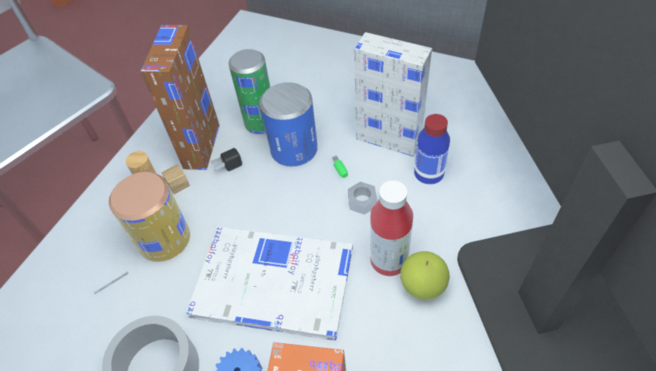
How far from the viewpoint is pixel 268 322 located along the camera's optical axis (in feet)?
2.117

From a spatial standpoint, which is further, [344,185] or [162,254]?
[344,185]

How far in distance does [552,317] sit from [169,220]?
0.466 metres

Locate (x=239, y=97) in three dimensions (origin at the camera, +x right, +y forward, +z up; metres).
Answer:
(-0.132, 0.795, 0.132)

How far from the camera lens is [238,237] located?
0.722 meters

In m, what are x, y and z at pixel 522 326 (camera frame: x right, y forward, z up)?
(0.229, 0.627, -0.166)

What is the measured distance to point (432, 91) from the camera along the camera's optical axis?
89.1 centimetres

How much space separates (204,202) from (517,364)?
0.468m

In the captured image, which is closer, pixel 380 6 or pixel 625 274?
pixel 625 274

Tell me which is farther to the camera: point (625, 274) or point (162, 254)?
point (162, 254)

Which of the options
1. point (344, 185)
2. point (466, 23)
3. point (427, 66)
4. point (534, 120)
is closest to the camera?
point (534, 120)

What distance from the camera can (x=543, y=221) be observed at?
0.724 meters

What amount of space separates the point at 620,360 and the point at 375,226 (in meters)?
0.312

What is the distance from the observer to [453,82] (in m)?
0.901

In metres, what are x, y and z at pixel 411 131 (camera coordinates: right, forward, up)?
(0.121, 0.766, 0.077)

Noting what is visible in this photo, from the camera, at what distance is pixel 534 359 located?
0.603m

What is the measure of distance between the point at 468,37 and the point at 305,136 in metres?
0.389

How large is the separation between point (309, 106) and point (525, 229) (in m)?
0.336

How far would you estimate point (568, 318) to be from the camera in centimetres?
63.0

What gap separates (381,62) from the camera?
0.691 metres

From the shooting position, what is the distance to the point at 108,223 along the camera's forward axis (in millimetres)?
766

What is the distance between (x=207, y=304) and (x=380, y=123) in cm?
35.1

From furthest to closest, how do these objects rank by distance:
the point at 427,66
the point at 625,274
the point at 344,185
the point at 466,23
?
the point at 466,23
the point at 344,185
the point at 427,66
the point at 625,274
